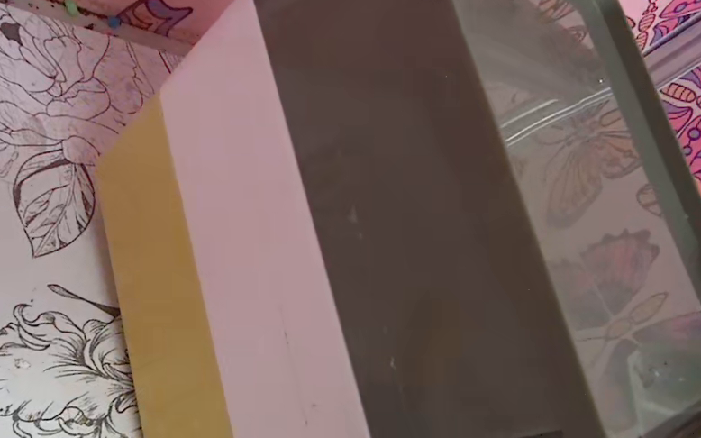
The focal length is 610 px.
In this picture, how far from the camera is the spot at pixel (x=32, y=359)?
27.0 centimeters.
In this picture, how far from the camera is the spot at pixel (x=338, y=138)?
21.7 centimeters.
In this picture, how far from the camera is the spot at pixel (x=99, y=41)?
40.4 centimeters.
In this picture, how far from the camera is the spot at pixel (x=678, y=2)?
75.0 centimeters.
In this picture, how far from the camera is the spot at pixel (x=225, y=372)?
24.9 centimeters.
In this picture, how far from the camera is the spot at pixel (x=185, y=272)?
27.2 centimeters.
